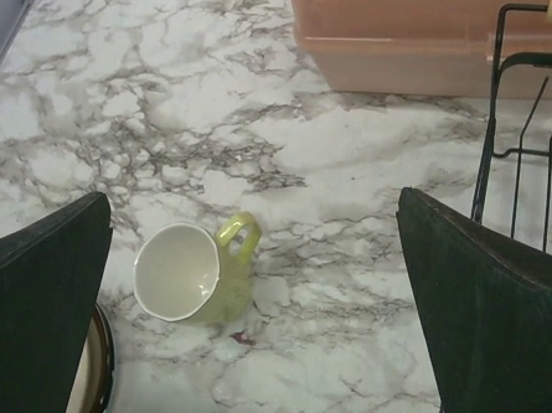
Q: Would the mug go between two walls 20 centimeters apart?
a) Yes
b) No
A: a)
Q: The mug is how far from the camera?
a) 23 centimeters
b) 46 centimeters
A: b)
